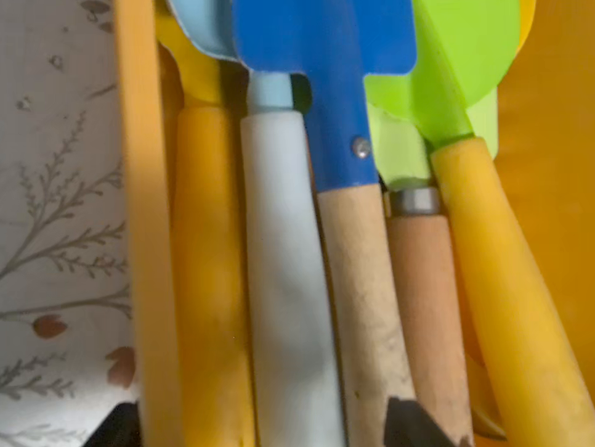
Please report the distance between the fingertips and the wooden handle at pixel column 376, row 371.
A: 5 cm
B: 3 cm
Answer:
B: 3 cm
